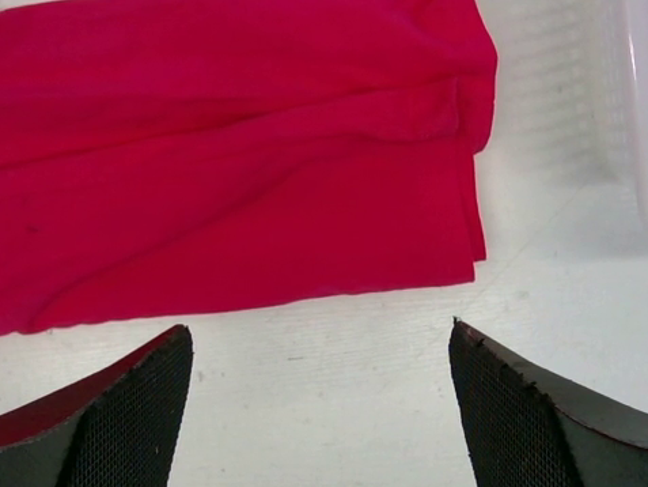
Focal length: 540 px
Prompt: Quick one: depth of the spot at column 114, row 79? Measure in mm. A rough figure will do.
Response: 306 mm

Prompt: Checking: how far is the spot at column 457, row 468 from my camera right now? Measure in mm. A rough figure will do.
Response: 354 mm

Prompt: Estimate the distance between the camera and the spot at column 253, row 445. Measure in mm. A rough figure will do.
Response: 353 mm

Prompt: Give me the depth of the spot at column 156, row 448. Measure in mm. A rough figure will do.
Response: 117 mm

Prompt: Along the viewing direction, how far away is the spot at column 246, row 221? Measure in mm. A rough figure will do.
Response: 318 mm

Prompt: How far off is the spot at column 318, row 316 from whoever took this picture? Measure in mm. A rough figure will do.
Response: 340 mm

